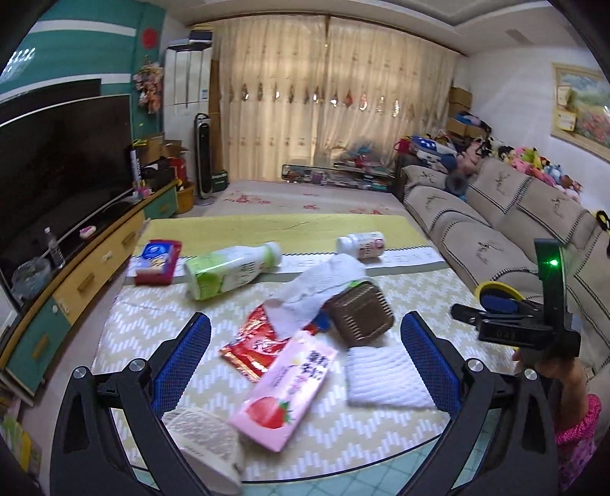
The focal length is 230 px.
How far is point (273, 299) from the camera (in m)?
0.31
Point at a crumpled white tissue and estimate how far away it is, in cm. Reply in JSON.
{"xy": [323, 289], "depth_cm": 31.3}
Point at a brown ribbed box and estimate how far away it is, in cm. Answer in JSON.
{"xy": [360, 315], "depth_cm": 25.4}
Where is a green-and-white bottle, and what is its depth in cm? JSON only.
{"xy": [229, 269], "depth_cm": 30.8}
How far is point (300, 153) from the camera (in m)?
2.81
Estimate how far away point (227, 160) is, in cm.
273.2
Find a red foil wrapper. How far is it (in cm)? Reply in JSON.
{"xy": [254, 345], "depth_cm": 25.5}
